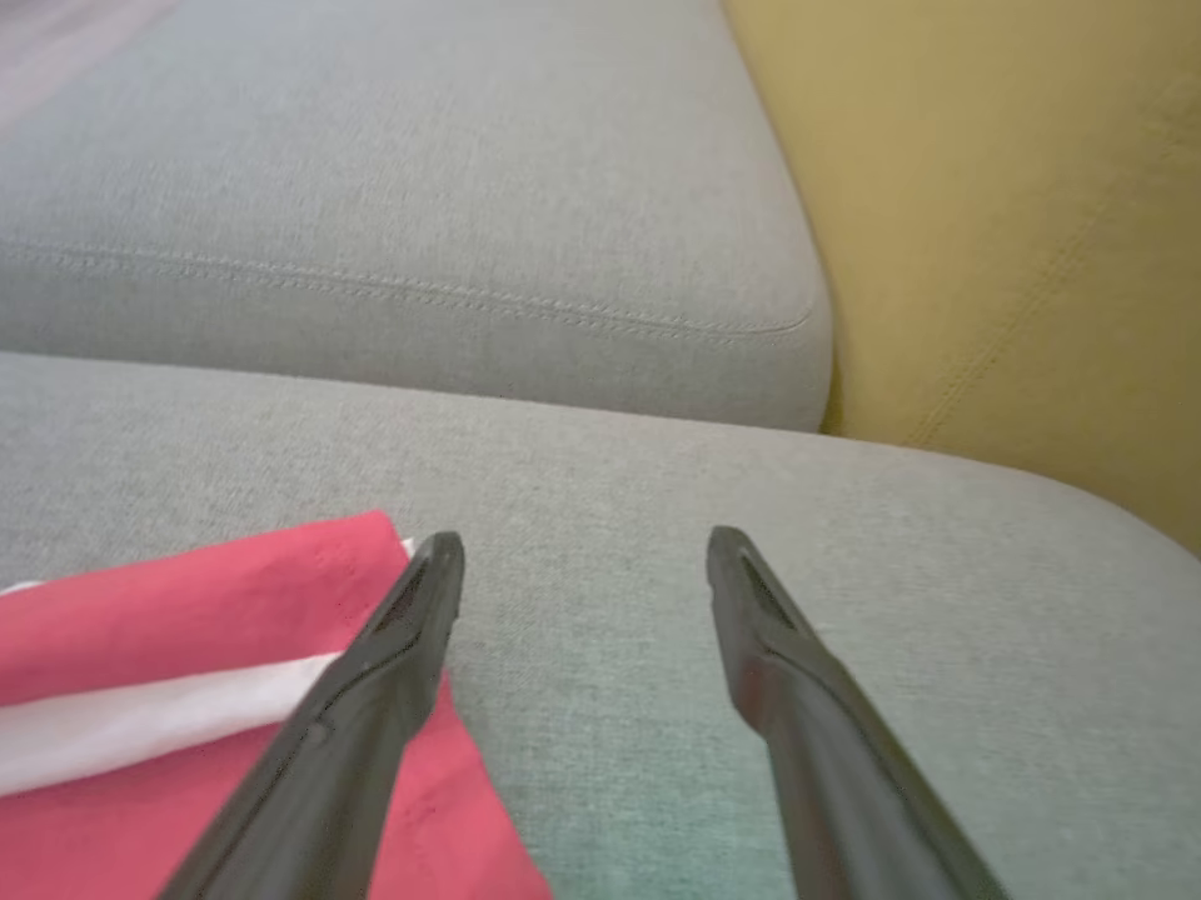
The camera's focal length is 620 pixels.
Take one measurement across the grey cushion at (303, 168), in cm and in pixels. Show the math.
True span ~ 50.4 cm
Endpoints: (5, 139), (804, 219)
Span in the image = sqrt((804 - 5)**2 + (219 - 139)**2) = 803 px
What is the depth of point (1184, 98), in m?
0.23
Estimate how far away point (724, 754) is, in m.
0.16
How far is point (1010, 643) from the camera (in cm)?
20.0
